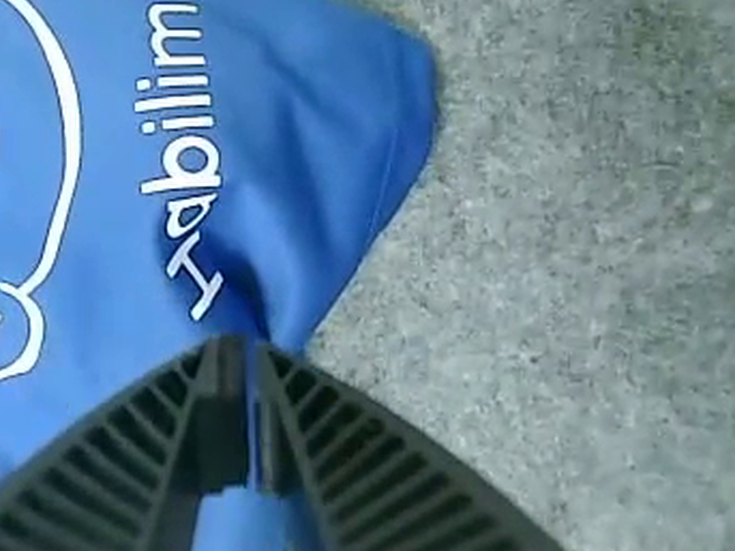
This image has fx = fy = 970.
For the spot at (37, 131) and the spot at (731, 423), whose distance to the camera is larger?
spot at (731, 423)
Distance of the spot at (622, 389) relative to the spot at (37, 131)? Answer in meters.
0.178
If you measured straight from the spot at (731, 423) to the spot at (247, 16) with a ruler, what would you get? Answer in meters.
0.177
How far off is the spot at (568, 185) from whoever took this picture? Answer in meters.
0.290
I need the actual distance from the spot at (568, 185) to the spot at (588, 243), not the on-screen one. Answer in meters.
0.018
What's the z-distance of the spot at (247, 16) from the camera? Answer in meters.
0.257
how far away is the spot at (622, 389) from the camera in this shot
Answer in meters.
0.289
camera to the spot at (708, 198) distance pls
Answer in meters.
0.285
